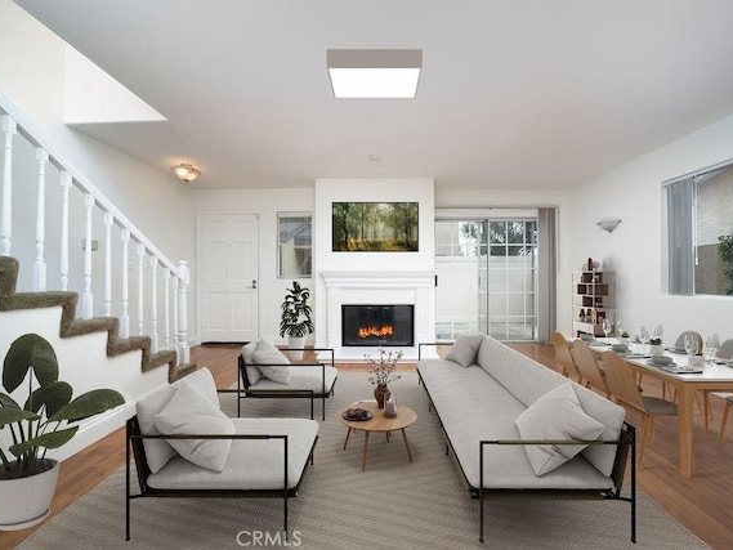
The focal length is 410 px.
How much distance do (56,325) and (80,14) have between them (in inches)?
78.1

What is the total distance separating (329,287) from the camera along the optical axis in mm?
6391

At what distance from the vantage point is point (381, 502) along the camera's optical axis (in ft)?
7.49

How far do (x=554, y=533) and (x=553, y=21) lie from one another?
2.88 m

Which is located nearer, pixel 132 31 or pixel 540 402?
pixel 540 402

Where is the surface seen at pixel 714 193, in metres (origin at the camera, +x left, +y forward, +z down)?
(-3.84, 4.42, -0.90)

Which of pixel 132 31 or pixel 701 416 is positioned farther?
pixel 701 416

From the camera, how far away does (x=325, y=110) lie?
3872 millimetres

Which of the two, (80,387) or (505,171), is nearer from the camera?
(80,387)

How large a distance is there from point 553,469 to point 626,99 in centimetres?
330

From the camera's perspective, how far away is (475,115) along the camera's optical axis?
12.9 feet

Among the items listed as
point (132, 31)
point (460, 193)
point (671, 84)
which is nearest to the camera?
point (132, 31)

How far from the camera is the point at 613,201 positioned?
19.7ft

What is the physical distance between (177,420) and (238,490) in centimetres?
46

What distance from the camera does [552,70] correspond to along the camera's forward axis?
121 inches

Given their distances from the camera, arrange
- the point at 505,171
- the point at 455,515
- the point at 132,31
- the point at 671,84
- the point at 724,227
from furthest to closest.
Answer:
the point at 505,171 > the point at 724,227 > the point at 671,84 > the point at 132,31 > the point at 455,515

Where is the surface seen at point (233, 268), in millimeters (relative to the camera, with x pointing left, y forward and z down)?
(2385, 7423, -115)

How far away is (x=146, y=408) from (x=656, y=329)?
12.2ft

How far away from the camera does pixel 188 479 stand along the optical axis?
1.99 metres

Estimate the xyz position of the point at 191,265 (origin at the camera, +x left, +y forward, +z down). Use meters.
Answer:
(3.08, 7.28, -0.16)

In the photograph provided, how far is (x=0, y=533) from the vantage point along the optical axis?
208 cm

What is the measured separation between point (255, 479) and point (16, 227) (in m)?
3.86

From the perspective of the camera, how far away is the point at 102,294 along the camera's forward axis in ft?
16.7
